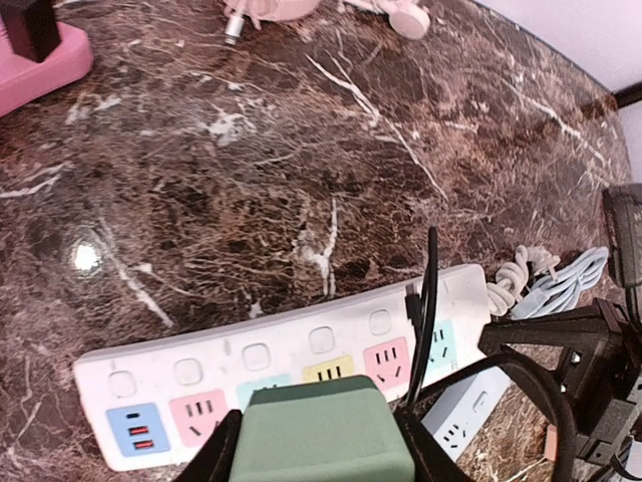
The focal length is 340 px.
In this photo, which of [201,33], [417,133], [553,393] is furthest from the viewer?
[417,133]

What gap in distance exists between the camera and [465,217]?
28.9 centimetres

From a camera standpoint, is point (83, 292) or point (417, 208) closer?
point (83, 292)

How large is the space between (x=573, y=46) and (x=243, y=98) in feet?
1.881

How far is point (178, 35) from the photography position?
0.225 metres

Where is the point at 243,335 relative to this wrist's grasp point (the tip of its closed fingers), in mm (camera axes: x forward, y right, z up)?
(101, -43, -1)

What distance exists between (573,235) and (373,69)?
1.042 ft

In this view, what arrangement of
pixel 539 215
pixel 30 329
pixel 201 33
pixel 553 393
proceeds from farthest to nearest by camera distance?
pixel 539 215 > pixel 201 33 > pixel 30 329 > pixel 553 393

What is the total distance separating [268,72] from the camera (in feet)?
0.804

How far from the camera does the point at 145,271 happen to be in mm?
207

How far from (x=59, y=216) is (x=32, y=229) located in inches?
0.95

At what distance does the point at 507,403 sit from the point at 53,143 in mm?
465

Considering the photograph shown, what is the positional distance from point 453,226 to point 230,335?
0.206m

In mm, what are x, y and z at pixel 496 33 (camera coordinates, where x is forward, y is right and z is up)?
(342, 236, 268)

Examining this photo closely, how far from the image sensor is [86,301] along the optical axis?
19.2 centimetres

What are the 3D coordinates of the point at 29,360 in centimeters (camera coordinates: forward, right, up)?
(17.3, -19.7, -8.3)

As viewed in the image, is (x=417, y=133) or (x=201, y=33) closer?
(x=201, y=33)

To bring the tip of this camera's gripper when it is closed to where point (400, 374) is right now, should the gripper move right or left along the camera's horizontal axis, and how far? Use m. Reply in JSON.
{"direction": "right", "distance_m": 0.059}

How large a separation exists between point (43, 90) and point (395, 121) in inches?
11.07

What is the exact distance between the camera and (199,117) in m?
0.226

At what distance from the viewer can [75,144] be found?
19.7 centimetres

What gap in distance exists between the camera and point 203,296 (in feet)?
0.713

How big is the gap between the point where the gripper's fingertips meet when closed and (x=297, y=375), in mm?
112

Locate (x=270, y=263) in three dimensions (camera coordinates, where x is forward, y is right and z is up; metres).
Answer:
(0.233, -0.029, -0.014)

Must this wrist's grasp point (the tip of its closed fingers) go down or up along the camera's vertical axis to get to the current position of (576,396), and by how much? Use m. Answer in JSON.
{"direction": "down", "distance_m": 0.034}

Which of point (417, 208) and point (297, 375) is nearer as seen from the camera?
point (297, 375)

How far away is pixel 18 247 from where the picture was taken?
17.9 cm
